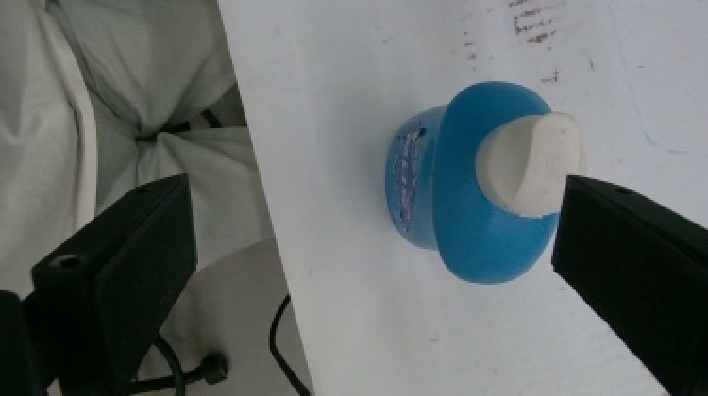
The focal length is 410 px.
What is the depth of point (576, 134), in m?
0.12
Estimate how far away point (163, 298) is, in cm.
8.0
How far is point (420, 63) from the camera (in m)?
0.32
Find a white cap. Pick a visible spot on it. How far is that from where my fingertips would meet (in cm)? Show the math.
Where the fingertips would meet: pixel (367, 192), depth ≈ 11.2 cm
White cap: pixel (531, 153), depth ≈ 12.3 cm
Ahead = object depth - fingertip depth = 12.3 - 11.2 = 1.1 cm
Right of the fingertips ≈ 5.0 cm
Down from the fingertips ≈ -1.1 cm
Straight-line distance = √(ahead² + right² + down²) = √(1.1² + 5.0² + (-1.1)²) = 5.2 cm
